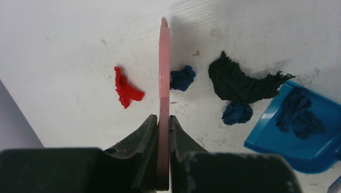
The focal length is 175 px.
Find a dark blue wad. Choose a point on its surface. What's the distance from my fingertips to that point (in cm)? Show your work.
Where the fingertips would meet: at (163, 118), depth ≈ 14.9 cm
Dark blue wad: at (181, 78), depth ≈ 26.6 cm
Forward = object depth - fingertip depth = 26.6 - 14.9 = 11.7 cm
Right of the fingertips ≈ 2.3 cm
Down from the fingertips ≈ -4.7 cm
Total distance = √(forward² + right² + down²) = √(11.7² + 2.3² + (-4.7)²) = 12.8 cm
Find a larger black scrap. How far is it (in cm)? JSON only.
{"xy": [238, 82], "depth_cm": 23.8}
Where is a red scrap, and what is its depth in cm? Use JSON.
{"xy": [126, 90], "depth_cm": 30.6}
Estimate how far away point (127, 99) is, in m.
0.32
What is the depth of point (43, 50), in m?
0.33
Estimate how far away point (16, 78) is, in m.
0.38
